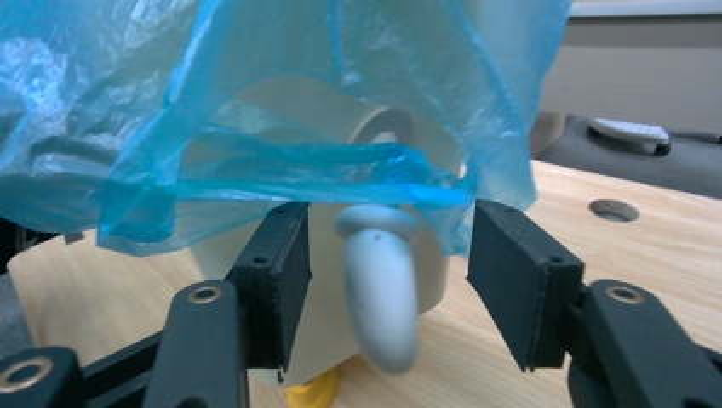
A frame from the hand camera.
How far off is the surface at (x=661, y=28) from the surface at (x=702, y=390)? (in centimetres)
152.0 centimetres
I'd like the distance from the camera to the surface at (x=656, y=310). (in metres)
0.063 metres
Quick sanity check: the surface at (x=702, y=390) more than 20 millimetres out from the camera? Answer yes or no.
yes
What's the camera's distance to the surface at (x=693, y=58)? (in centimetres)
112.3 centimetres
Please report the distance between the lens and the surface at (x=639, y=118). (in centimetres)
129.1 centimetres
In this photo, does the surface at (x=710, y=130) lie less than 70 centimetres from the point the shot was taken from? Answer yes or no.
no
